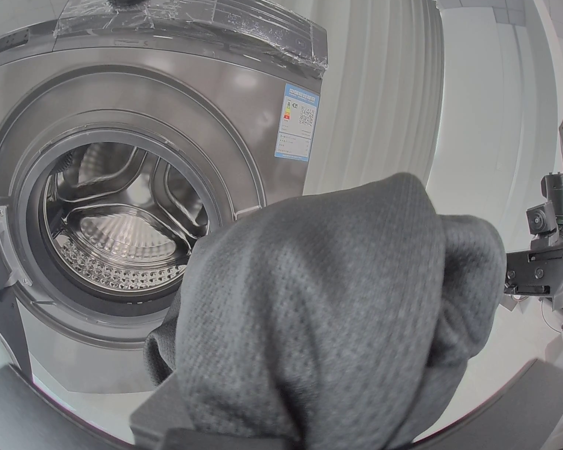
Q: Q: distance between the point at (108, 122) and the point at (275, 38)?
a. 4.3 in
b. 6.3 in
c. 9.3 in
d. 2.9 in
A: c
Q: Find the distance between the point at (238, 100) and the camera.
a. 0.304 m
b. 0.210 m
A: b
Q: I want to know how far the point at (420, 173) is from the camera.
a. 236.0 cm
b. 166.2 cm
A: b
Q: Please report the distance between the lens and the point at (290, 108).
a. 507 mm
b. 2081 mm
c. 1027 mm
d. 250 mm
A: d
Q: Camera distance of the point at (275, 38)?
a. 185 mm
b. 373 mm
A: a
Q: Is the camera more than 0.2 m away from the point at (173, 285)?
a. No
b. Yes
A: b
